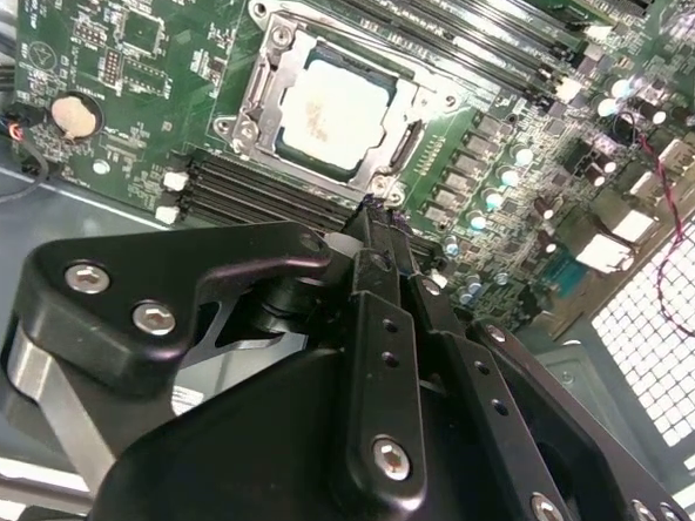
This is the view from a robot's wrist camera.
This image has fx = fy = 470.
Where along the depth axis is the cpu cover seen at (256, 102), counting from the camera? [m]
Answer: around 0.21 meters
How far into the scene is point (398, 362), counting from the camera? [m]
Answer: around 0.08 meters
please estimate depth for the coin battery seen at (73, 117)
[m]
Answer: around 0.22 meters
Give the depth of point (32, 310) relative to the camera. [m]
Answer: around 0.07 meters
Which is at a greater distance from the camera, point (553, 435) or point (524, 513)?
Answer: point (553, 435)
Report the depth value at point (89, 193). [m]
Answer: around 0.24 meters
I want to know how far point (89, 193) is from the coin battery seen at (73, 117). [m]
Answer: around 0.04 meters
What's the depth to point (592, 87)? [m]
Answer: around 0.21 meters
